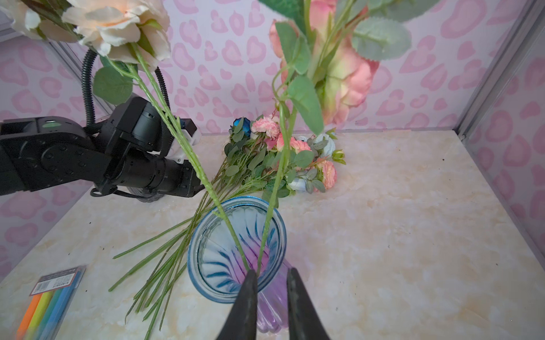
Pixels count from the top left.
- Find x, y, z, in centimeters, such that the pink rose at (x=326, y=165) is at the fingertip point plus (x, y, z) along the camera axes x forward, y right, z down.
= (33.5, 12.6, -6.1)
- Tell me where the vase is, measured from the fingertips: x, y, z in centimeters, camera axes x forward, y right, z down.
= (10.5, -5.5, 4.7)
